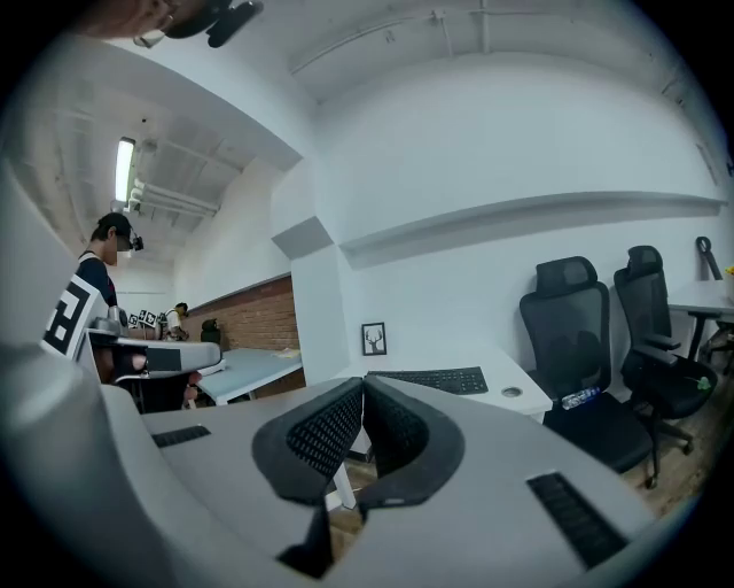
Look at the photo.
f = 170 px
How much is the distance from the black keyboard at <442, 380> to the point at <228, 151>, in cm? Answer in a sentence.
I get 303 cm.

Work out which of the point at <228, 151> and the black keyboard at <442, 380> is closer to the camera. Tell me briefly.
Closer: the black keyboard at <442, 380>

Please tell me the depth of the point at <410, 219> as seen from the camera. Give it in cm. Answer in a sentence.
The point at <410, 219> sits about 87 cm away.

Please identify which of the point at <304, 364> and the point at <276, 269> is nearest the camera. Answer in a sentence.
The point at <304, 364> is closest.

